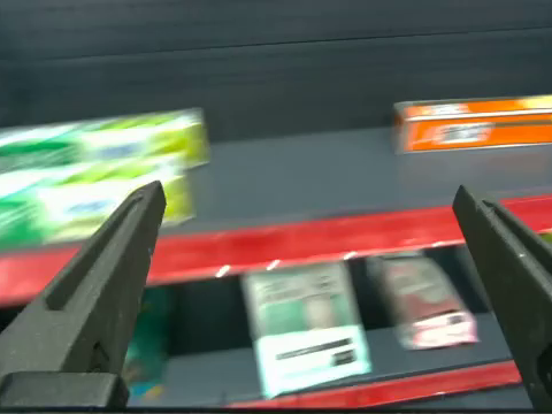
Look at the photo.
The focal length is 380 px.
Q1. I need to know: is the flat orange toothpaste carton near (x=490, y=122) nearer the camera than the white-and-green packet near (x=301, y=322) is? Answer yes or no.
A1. Yes.

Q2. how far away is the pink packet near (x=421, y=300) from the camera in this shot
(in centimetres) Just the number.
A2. 71

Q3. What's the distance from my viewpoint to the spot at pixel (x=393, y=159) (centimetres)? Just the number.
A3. 42

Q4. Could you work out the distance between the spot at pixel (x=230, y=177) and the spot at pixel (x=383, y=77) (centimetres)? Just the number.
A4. 33

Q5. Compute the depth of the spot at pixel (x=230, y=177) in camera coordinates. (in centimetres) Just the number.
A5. 41

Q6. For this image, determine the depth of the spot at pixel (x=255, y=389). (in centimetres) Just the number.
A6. 64

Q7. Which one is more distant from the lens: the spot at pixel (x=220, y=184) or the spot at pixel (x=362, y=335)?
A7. spot at pixel (x=362, y=335)

